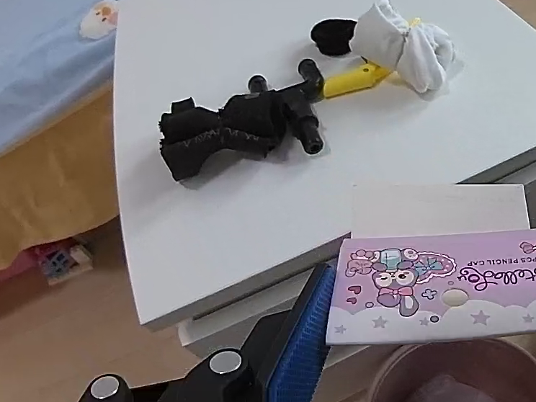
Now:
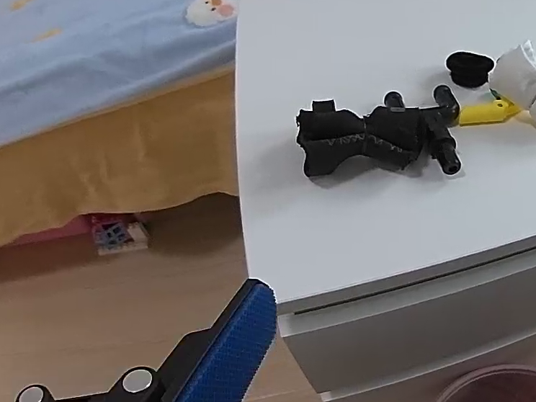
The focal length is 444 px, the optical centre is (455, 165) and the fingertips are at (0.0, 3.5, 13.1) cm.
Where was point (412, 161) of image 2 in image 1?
[274, 147]
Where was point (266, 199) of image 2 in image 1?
[144, 211]
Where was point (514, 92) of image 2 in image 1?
[376, 54]
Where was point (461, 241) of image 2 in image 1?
[331, 223]
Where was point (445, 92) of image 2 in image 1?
[309, 66]
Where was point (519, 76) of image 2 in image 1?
[378, 36]
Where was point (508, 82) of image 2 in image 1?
[369, 44]
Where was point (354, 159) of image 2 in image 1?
[219, 154]
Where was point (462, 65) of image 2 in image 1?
[326, 34]
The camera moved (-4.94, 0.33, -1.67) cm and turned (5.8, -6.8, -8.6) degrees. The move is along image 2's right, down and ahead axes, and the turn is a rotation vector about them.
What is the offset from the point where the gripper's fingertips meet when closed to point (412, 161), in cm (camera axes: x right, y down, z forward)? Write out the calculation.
Same point in image 1: (274, 147)
Lens distortion: too large to triangulate
Estimated depth ~ 27.8 cm
Right of the camera = (x - centre x) * depth / focal length = (412 - 455) * 27.8 / 444 = -2.7 cm
Down from the camera = (y - centre y) * depth / focal length = (161 - 165) * 27.8 / 444 = -0.3 cm
Offset = (right, down, depth) - fingertips = (-2.7, -0.3, 27.8) - (0.0, 3.5, 13.1) = (-2.7, -3.8, 14.7) cm
If I closed now, would that point be between the fingertips? no
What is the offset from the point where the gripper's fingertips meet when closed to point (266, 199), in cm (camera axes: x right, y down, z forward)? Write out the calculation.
Same point in image 1: (144, 211)
Lens distortion: too large to triangulate
Estimated depth ~ 25.3 cm
Right of the camera ~ -11.5 cm
Down from the camera ~ 2.1 cm
Offset = (right, down, depth) - fingertips = (-11.5, 2.1, 25.3) - (0.0, 3.5, 13.1) = (-11.5, -1.4, 12.2) cm
If I closed now, would that point be between the fingertips? no
